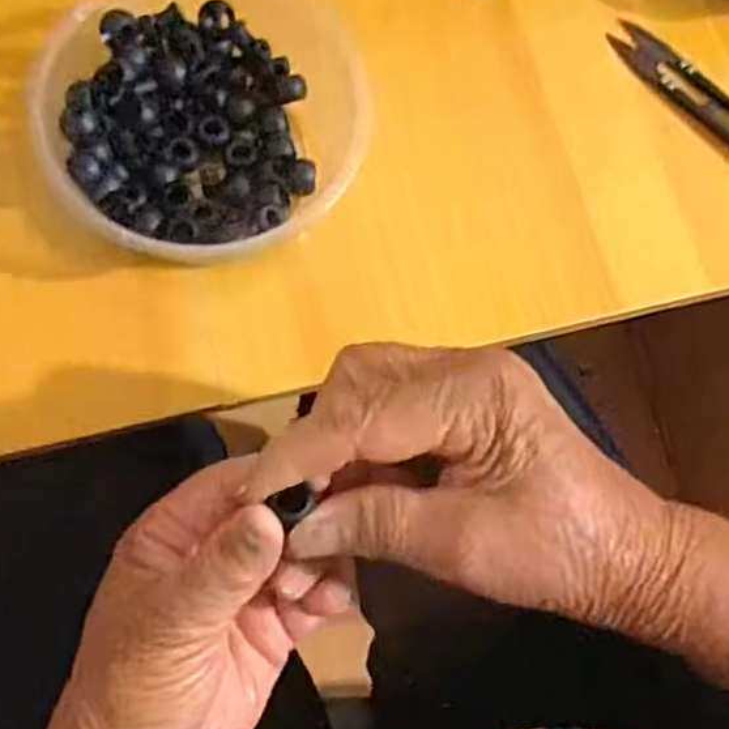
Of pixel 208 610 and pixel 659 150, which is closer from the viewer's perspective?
pixel 208 610

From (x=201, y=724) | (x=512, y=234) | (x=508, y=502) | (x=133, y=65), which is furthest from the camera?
(x=512, y=234)

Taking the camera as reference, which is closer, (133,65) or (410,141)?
(133,65)

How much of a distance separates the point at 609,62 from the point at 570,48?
0.070 ft

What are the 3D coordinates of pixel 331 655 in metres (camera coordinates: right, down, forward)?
(-0.018, 0.153, 0.432)

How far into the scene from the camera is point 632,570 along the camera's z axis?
25.6 cm

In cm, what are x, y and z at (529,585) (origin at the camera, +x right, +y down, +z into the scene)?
(5.0, 6.7, 25.3)

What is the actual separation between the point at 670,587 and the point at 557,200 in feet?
0.716

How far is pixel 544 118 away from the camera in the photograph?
0.426 metres

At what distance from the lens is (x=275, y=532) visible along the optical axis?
256 mm

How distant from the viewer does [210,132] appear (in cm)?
39.4

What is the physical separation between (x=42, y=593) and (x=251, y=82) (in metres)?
0.266

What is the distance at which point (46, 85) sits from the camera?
13.56 inches

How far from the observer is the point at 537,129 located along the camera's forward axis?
0.425 m

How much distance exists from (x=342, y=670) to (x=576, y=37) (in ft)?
1.167

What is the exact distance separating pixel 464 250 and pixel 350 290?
59mm

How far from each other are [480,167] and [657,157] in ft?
0.300

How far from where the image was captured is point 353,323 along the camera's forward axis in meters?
0.389

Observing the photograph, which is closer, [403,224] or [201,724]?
[201,724]

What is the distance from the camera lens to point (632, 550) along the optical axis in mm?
257

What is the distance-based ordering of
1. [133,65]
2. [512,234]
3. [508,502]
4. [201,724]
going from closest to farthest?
[508,502], [201,724], [133,65], [512,234]

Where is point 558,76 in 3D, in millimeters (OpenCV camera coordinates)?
(100, -149, 433)

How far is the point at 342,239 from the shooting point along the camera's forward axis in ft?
1.311
